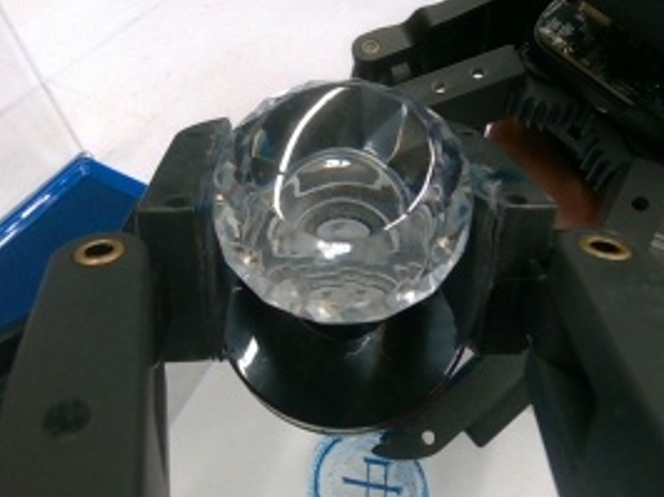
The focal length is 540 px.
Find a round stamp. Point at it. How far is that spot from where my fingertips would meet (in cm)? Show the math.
Where the fingertips would meet: at (321, 176), depth ≈ 10.8 cm
Round stamp: at (353, 473), depth ≈ 19.0 cm
Forward = object depth - fingertip depth = 19.0 - 10.8 = 8.2 cm
Right of the fingertips ≈ 1.5 cm
Down from the fingertips ≈ 10.0 cm
Straight-line distance = sqrt(forward^2 + right^2 + down^2) = sqrt(8.2^2 + 1.5^2 + 10.0^2) = 13.0 cm
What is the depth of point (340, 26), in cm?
40.1
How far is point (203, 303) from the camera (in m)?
0.084
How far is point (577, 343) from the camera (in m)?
0.065
